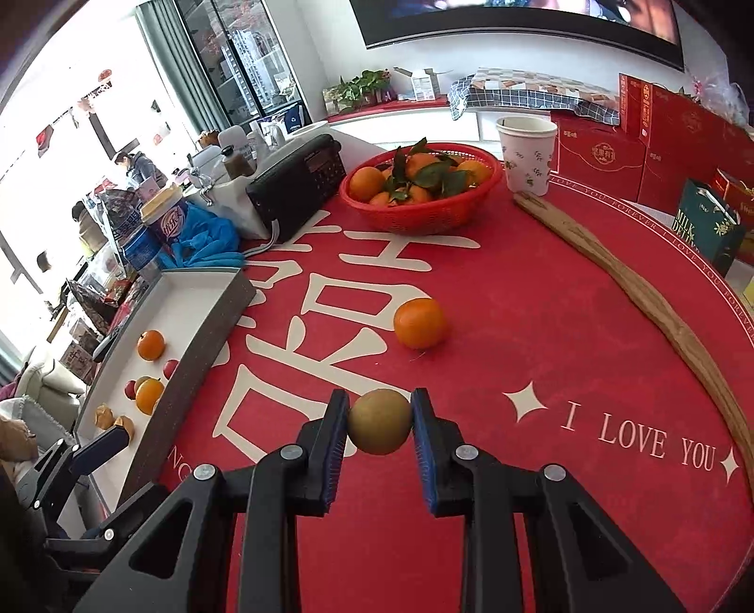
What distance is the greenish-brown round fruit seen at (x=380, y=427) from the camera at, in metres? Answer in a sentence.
In this image, the depth of the greenish-brown round fruit seen at (x=380, y=427) is roughly 0.102 metres.
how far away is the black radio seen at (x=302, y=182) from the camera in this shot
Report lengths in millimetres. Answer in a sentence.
The z-distance from the camera to the black radio seen at (x=302, y=182) is 326 millimetres.
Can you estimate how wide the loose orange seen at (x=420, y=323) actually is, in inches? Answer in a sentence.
Width-wise, the loose orange seen at (x=420, y=323) comes in at 1.3 inches.
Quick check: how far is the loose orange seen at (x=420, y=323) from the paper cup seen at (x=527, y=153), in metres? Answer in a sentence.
A straight line from the loose orange seen at (x=420, y=323) to the paper cup seen at (x=527, y=153) would be 0.224 metres long.
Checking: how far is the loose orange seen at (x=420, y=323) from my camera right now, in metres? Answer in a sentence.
The camera sees the loose orange seen at (x=420, y=323) at a depth of 0.177 metres.
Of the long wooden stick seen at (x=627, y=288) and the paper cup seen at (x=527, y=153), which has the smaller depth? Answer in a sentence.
Of the long wooden stick seen at (x=627, y=288) and the paper cup seen at (x=527, y=153), the shallower in depth is the long wooden stick.
